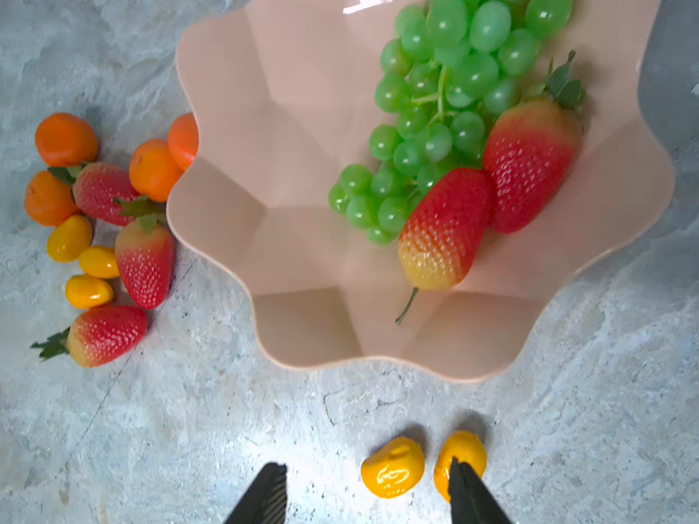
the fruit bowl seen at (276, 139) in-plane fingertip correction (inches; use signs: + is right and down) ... -2.1, -1.8
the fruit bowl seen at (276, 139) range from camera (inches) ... 9.7
